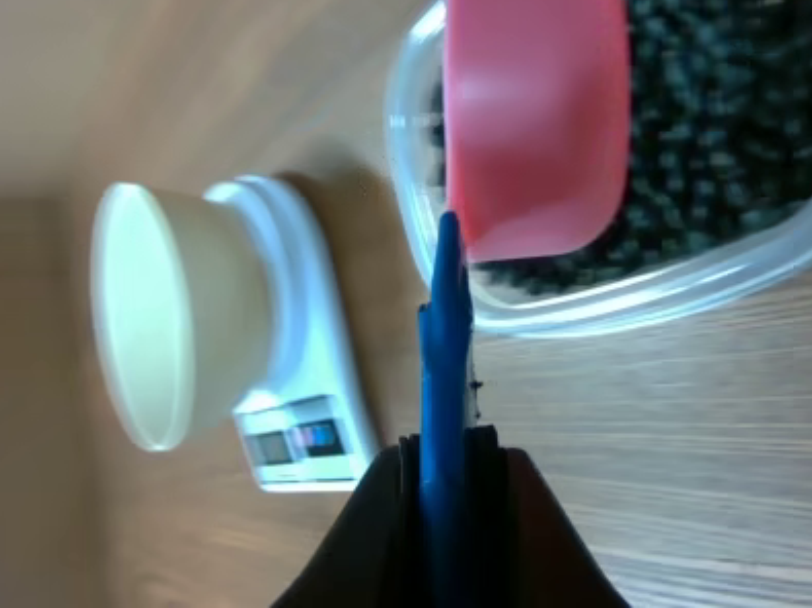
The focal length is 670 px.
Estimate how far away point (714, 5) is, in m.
0.187
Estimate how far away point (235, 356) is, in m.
0.381
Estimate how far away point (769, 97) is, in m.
0.179
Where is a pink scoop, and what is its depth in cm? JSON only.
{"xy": [535, 77], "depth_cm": 12.6}
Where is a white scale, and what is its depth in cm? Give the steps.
Pixel: (303, 415)
Endpoints: (240, 177), (321, 489)
Span in pixels = √((321 − 240)² + (489 − 177)²) = 322 px
True span ≈ 21.2 cm
Depth = focal length × true span / span in pixels = 670 × 21.2 / 322 = 44.1 cm
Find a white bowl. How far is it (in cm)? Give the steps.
Pixel: (179, 280)
Endpoints: (181, 196), (181, 440)
Span in pixels = 440 − 196 = 244 px
True span ≈ 14.0 cm
Depth = focal length × true span / span in pixels = 670 × 14.0 / 244 = 38.4 cm
